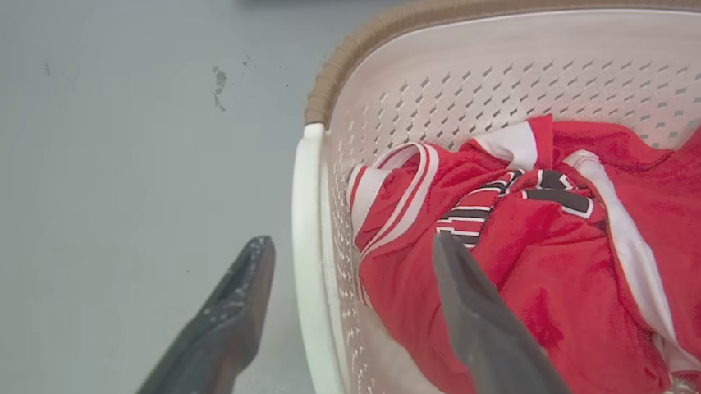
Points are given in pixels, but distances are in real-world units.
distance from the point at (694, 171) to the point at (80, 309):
48 centimeters.
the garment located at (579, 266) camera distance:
24 centimeters.
